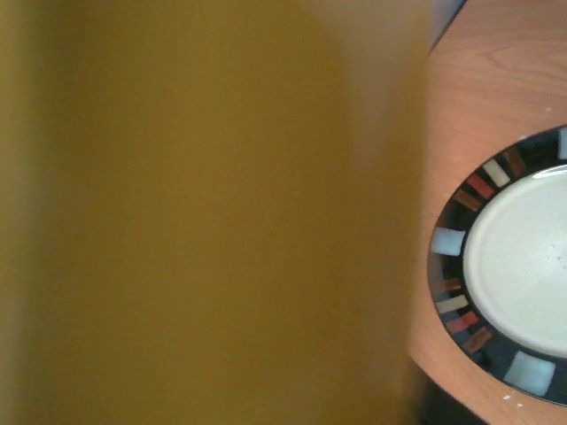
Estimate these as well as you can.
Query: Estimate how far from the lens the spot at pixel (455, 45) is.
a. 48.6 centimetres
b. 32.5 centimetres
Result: a.
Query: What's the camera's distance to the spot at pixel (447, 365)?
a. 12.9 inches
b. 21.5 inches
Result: a.
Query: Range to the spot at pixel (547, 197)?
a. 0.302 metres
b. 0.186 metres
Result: a.
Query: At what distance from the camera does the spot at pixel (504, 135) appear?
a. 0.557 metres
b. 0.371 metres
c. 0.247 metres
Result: b.
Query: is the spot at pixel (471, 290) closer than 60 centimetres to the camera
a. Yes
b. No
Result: a.
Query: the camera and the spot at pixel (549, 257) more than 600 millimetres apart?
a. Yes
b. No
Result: b.
